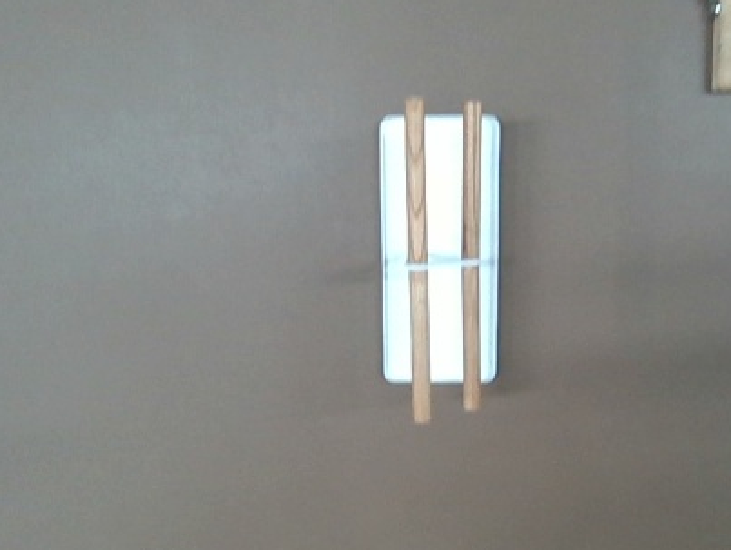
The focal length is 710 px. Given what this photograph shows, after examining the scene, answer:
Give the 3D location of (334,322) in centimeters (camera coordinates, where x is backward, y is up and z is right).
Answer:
(-66.7, -4.5, -2.8)

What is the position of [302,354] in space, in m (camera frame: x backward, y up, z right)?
(-0.673, -0.077, -0.059)

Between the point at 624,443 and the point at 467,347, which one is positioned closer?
the point at 467,347

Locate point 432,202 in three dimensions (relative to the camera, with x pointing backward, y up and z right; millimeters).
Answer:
(-637, 64, 61)

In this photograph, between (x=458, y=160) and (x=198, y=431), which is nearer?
(x=458, y=160)

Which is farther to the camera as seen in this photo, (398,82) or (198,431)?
(198,431)

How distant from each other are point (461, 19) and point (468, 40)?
19 mm

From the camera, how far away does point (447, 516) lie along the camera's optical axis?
67.4 cm

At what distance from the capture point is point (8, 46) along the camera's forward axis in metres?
0.674

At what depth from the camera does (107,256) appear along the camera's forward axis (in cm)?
68.4

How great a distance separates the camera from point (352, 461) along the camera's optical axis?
678mm

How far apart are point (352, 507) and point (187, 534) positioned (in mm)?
170

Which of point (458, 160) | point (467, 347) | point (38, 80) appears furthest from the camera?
point (38, 80)

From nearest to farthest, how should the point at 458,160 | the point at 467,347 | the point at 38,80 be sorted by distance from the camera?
the point at 467,347 < the point at 458,160 < the point at 38,80

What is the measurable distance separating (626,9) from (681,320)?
281 mm

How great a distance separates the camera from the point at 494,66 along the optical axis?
62.9cm

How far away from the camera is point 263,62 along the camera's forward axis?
650 millimetres

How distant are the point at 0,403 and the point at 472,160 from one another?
0.515 meters

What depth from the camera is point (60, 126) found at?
676 mm

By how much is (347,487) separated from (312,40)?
416mm

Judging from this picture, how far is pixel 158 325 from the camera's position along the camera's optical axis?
685 millimetres

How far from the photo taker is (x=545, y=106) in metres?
0.627
